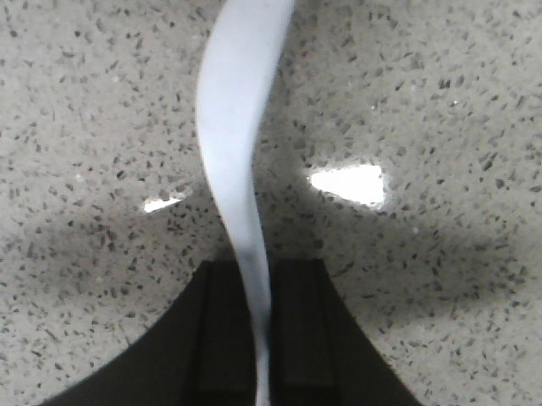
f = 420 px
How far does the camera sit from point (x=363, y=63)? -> 11.7cm
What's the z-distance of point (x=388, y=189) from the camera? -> 12.4cm
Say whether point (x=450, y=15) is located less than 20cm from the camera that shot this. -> yes
